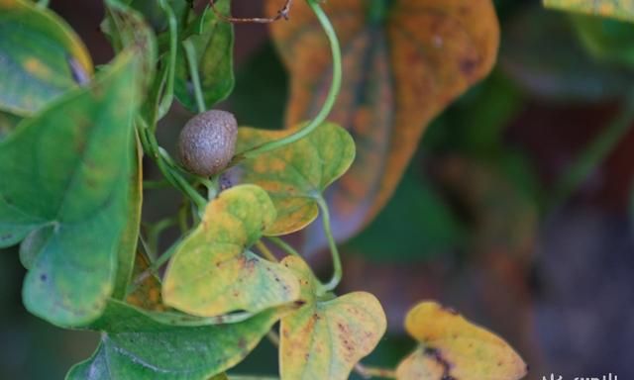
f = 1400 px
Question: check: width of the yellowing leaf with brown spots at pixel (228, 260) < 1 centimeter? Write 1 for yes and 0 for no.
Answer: 0

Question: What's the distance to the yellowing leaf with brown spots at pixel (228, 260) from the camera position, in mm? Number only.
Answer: 290

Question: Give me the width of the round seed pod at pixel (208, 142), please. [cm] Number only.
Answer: 1.2

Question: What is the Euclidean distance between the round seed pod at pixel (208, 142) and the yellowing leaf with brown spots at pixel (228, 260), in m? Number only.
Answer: 0.028

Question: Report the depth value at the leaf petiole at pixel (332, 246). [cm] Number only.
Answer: 33.4

